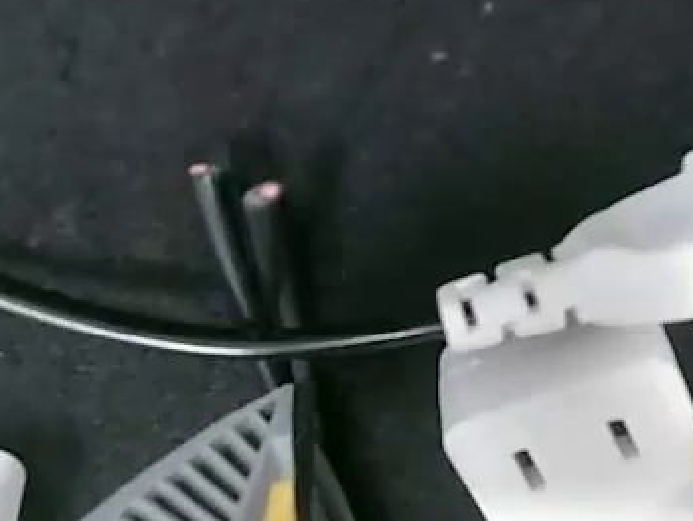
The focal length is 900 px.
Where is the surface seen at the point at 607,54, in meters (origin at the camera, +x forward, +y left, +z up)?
(0.103, -0.030, 0.024)

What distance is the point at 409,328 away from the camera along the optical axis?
118 millimetres

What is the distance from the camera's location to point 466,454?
108mm

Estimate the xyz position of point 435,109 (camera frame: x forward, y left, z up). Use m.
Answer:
(0.107, -0.011, 0.018)

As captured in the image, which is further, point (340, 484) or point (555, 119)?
point (340, 484)

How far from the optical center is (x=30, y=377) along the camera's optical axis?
5.05 inches

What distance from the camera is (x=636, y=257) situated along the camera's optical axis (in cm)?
9.8

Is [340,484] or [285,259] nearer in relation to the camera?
[285,259]

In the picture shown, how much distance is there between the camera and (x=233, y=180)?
11.2 centimetres

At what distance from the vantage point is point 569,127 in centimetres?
10.8

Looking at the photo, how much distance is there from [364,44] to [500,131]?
0.064ft

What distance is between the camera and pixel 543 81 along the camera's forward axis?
0.344 ft

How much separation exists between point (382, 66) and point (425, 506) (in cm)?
6.9

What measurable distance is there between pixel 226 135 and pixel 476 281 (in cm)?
3.6

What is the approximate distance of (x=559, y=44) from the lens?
10.3cm

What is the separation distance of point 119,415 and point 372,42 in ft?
0.216

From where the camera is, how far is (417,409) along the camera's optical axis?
0.128m

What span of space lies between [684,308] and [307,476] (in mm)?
52

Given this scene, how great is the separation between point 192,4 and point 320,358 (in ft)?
0.161

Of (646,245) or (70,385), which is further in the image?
(70,385)

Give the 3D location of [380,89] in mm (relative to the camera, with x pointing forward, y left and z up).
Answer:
(106, -4, 20)
